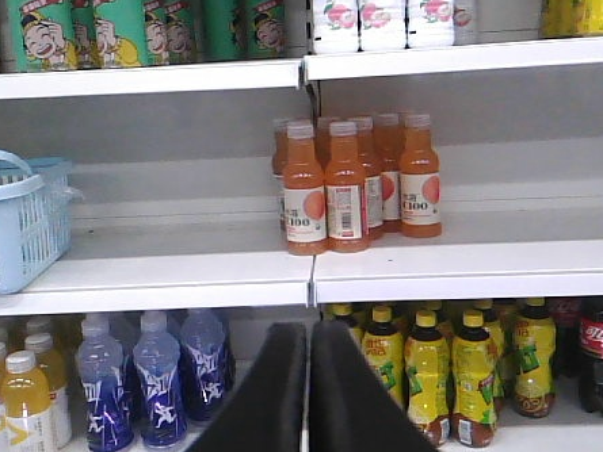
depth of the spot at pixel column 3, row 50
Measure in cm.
118.0 centimetres
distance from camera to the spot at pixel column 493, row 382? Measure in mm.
1015 millimetres
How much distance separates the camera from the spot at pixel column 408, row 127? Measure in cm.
105.1 centimetres
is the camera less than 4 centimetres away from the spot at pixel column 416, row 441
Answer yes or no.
No
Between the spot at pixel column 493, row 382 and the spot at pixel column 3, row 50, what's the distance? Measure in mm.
991 millimetres
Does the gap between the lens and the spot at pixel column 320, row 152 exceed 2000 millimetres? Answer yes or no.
No
